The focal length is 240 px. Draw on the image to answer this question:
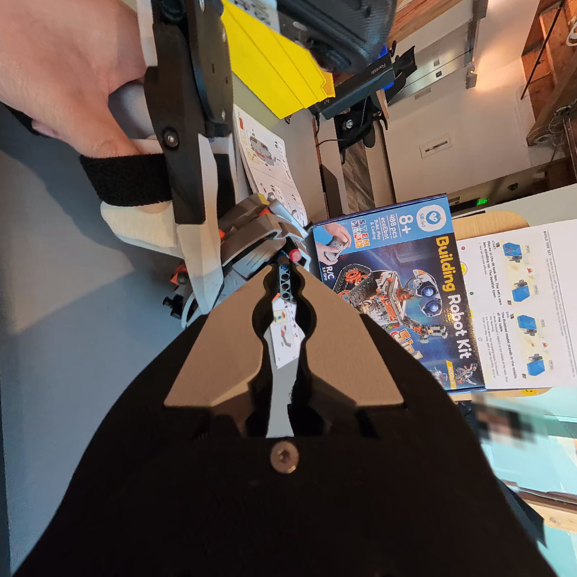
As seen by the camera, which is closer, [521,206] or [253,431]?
[253,431]

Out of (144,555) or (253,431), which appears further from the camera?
(253,431)

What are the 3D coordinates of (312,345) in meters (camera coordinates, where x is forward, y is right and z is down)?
(0.082, 0.008, 0.019)

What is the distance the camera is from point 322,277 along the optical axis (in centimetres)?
42.4

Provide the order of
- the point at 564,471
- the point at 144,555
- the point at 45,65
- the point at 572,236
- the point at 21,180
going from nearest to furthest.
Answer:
the point at 144,555 → the point at 45,65 → the point at 21,180 → the point at 572,236 → the point at 564,471

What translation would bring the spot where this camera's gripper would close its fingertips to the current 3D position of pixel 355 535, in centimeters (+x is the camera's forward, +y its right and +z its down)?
(-11.3, 1.3, 5.4)

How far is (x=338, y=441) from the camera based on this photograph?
5.3 cm

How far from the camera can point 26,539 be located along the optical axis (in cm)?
12.6

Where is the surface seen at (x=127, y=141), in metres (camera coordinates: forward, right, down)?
(0.109, -0.073, -0.066)

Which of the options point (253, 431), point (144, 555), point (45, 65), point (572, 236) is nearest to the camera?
point (144, 555)

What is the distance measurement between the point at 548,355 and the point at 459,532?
0.58 metres

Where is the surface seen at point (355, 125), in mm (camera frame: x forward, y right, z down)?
(2384, 656, -1603)

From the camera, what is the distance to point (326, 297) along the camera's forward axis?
0.346 ft

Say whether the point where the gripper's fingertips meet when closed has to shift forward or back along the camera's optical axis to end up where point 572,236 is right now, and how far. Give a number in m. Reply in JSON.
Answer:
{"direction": "forward", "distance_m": 0.267}

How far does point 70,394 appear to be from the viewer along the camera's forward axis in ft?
0.49

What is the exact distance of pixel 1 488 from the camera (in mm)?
119

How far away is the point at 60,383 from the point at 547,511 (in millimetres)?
3461

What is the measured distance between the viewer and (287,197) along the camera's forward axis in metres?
0.38

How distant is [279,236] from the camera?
6.13 inches

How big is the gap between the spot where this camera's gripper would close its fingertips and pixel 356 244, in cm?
29.3

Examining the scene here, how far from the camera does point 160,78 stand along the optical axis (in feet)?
0.30

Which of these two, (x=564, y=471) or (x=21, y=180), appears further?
(x=564, y=471)

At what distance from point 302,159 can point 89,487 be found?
543mm

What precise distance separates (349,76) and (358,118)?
65.7cm

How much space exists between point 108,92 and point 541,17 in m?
8.15

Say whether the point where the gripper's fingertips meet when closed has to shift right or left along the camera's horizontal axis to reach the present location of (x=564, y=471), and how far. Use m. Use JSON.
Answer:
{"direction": "right", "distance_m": 3.510}

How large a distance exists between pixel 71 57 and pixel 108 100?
0.02 m
